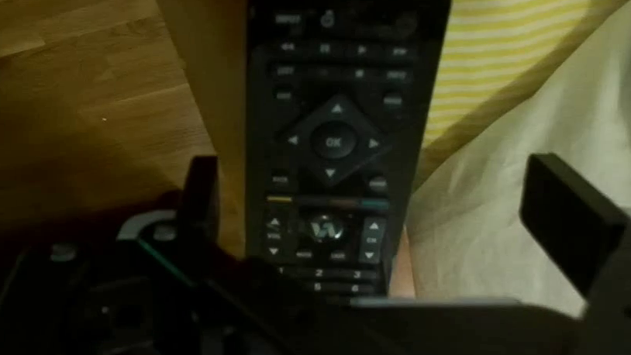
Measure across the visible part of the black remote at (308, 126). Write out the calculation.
Actual span ~ 5.4 cm
Endpoints: (246, 124), (423, 131)
Apparent span = sqrt((423 - 246)**2 + (131 - 124)**2) = 177 px
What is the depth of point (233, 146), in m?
0.217
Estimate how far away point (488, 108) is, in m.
0.320
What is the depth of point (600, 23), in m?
0.290
